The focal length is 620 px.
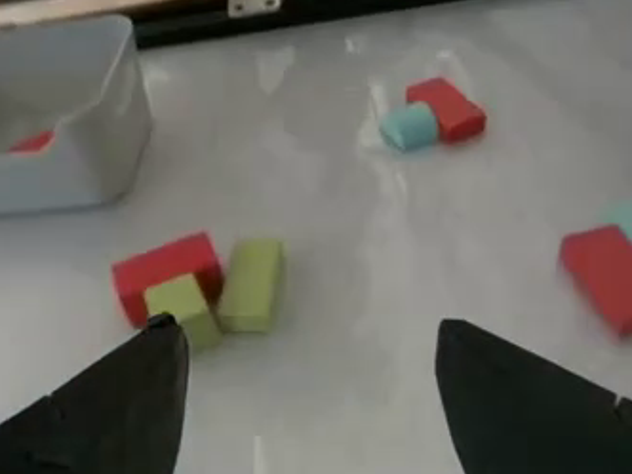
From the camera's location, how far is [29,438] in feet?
0.200

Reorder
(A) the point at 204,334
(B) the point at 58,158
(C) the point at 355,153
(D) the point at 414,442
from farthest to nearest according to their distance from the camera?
(C) the point at 355,153 → (B) the point at 58,158 → (A) the point at 204,334 → (D) the point at 414,442

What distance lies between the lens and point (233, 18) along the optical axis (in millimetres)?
602

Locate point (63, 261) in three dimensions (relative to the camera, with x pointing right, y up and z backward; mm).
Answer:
(-174, -17, -409)

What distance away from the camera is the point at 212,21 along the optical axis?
60.8cm

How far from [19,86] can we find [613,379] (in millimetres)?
488

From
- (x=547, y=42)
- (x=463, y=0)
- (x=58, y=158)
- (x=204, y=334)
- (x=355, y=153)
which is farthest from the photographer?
(x=463, y=0)

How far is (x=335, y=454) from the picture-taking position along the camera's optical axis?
296 millimetres

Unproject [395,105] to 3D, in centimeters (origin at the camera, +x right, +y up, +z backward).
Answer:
(6.1, 10.3, -49.3)

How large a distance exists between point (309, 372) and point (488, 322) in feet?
0.328

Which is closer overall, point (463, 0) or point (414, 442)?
point (414, 442)

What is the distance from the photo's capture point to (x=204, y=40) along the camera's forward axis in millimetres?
612

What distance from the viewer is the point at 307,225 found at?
0.409 meters

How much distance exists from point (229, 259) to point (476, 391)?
0.313 metres

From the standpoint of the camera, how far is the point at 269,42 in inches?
23.28

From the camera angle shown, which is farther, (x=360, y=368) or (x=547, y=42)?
(x=547, y=42)

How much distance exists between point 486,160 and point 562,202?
0.060 meters

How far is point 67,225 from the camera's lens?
0.435 m

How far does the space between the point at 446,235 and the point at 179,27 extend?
0.374m

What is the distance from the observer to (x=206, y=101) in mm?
531

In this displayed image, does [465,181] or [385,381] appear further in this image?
[465,181]

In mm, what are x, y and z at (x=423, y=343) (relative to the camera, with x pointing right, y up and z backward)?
(56, -57, -336)

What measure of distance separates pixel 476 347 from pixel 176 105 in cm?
48.0
